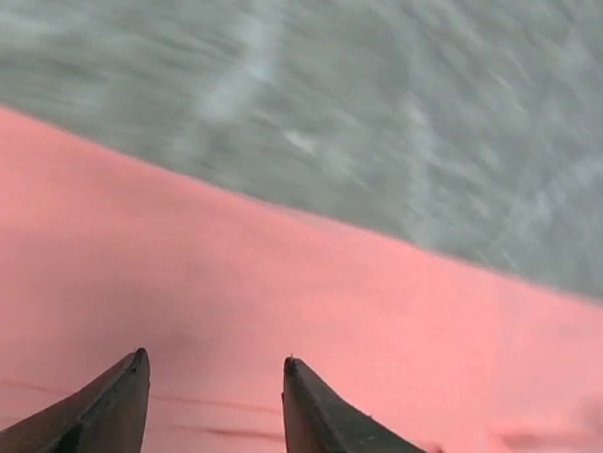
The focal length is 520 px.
does the gripper need to shift right to line up with the pink cloth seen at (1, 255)
no
The pink cloth: still ahead of the fingertips after they advance 3 cm in the direction they face?
yes
